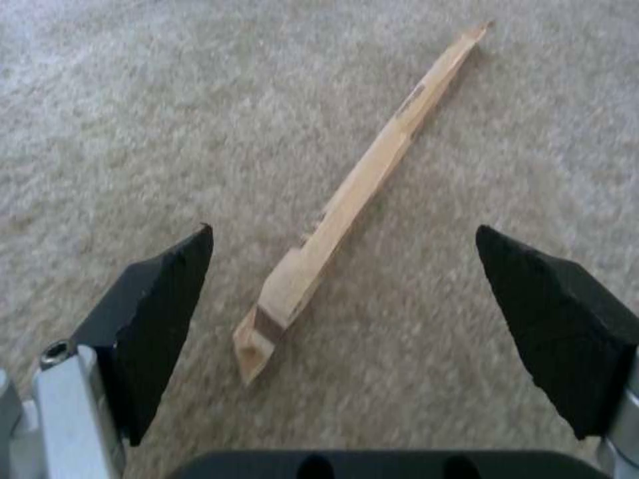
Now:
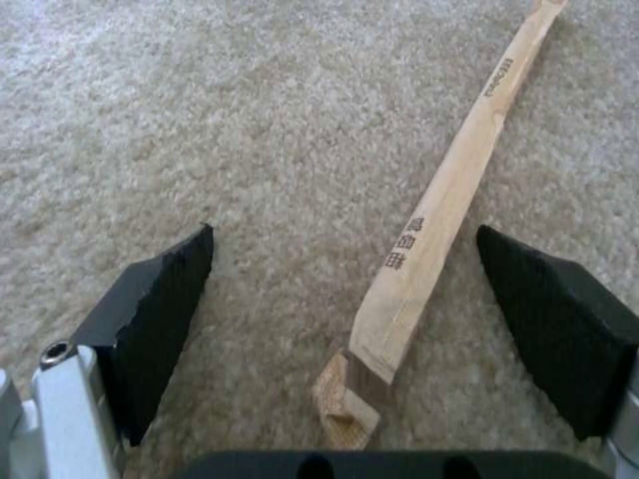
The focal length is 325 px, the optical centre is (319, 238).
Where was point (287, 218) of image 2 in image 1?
[231, 214]
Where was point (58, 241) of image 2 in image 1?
[46, 232]
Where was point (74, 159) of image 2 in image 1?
[60, 166]
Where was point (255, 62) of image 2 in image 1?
[217, 85]
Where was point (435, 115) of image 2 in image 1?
[362, 131]
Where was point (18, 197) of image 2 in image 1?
[13, 197]
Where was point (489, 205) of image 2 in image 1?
[391, 204]
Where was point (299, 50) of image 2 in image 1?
[256, 74]
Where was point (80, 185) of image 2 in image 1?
[65, 188]
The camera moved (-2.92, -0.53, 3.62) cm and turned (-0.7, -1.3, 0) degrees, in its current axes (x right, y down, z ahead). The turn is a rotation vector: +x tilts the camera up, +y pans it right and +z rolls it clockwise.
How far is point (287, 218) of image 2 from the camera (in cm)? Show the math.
Same point in image 1: (231, 214)
Lens distortion: small
With the camera's turn undone = (231, 214) rotated by (0.7, 1.3, 0) degrees = (239, 210)
Parallax in x = 239 - 287 = -48 px
Pixels from centre = 239 - 319 = -80 px
Depth = (focal length * move right - pixels from centre * move ahead) / parallax = (325 * (-2.92) - (-80) * 3.62) / (-48) = (-949 - (-289.6)) / (-48) = -659.4 / (-48) = 13.7 cm
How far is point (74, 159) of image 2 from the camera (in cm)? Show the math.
Same point in image 1: (60, 166)
Lens distortion: small, but non-square pixels can throw off triangulation
Estimated depth ~ 15.7 cm
